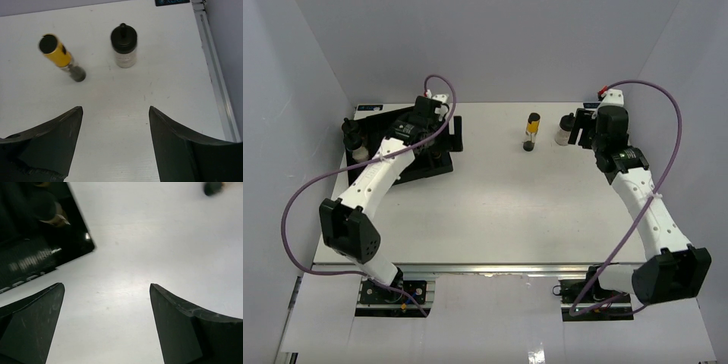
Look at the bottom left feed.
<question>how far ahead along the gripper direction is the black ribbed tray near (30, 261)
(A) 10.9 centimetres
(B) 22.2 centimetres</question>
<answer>A</answer>
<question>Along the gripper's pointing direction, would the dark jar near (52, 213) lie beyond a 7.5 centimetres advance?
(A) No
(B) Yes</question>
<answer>B</answer>
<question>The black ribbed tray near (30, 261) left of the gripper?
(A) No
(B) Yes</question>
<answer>B</answer>
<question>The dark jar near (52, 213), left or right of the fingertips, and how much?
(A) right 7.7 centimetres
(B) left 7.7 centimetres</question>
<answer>B</answer>
